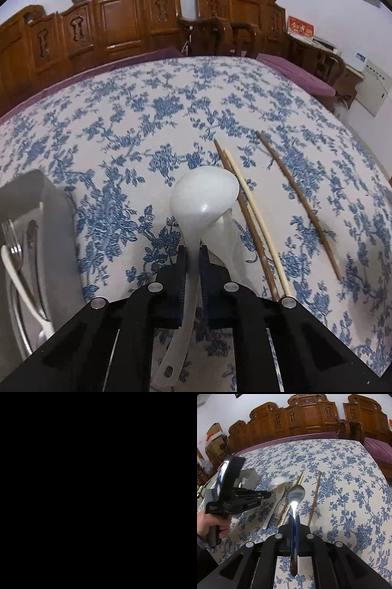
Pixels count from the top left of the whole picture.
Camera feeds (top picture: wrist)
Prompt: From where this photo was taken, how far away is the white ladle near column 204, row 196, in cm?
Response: 12.9 centimeters

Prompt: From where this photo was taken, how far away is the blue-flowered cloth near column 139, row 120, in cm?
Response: 24.0 centimeters

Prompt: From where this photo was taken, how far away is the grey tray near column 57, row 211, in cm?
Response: 12.6 centimeters

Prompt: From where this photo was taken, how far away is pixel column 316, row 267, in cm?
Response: 14.0 centimeters

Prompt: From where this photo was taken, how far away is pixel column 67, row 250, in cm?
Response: 12.3 centimeters

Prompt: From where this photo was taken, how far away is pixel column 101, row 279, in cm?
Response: 12.9 centimeters

